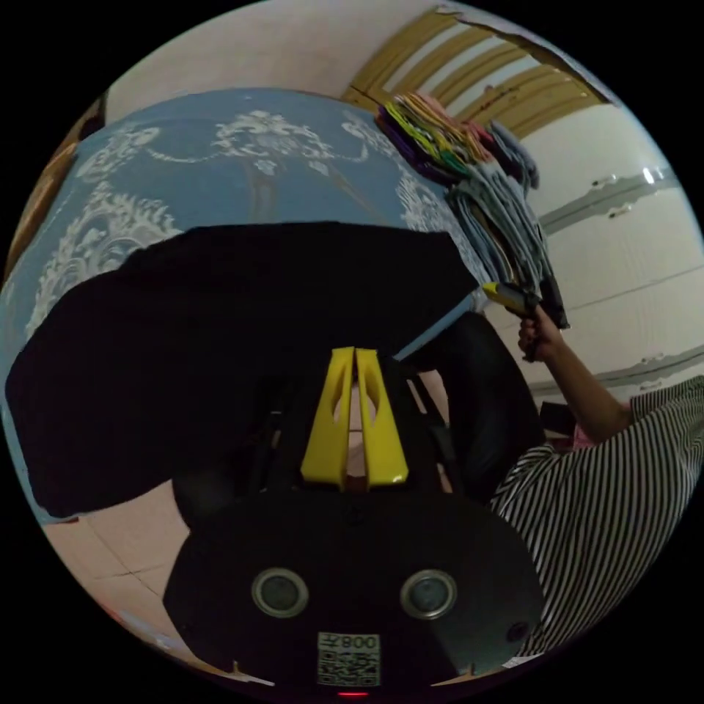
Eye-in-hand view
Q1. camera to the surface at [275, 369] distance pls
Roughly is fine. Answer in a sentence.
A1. The depth is 260 mm.

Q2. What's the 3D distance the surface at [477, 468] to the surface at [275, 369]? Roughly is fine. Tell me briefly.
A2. Just about 417 mm.

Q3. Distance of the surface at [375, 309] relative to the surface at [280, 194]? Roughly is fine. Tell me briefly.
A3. Just about 300 mm.

